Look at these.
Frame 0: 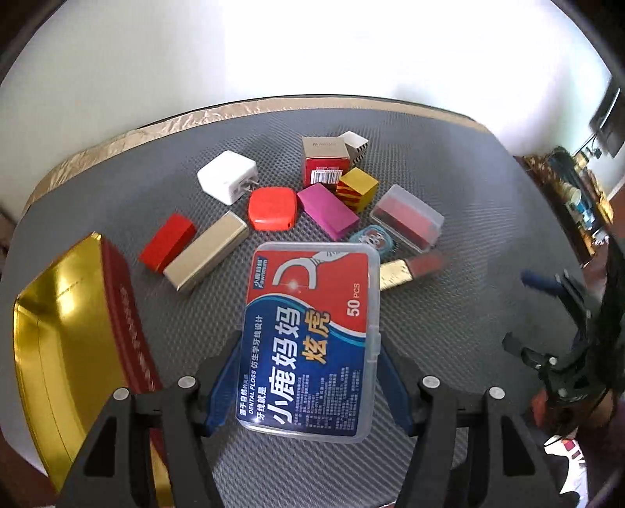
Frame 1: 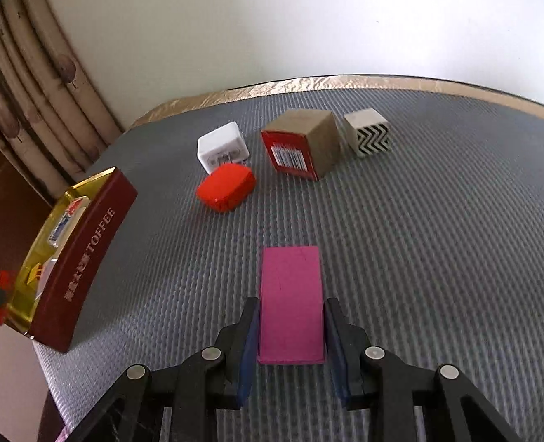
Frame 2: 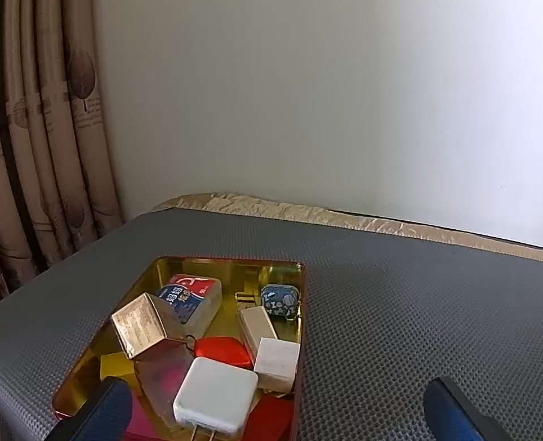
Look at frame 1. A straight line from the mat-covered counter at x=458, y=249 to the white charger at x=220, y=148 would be twenty-two centimetres long.
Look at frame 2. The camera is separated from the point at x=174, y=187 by eighty-four centimetres.
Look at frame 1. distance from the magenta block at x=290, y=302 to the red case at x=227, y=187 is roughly twelve centimetres
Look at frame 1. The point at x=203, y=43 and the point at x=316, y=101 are twenty-nine centimetres apart.
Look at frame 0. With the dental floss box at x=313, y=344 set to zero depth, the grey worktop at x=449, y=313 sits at nine centimetres.
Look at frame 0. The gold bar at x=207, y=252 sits eighteen centimetres from the camera.
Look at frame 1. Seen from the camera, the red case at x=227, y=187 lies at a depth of twenty-one centimetres.
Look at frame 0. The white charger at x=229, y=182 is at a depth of twenty centimetres.
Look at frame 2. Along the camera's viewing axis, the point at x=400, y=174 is sixty centimetres out.
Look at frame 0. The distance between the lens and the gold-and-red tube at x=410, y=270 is nineteen centimetres.
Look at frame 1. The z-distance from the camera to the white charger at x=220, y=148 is twenty-four centimetres.
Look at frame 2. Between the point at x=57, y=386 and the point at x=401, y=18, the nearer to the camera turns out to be the point at x=57, y=386.
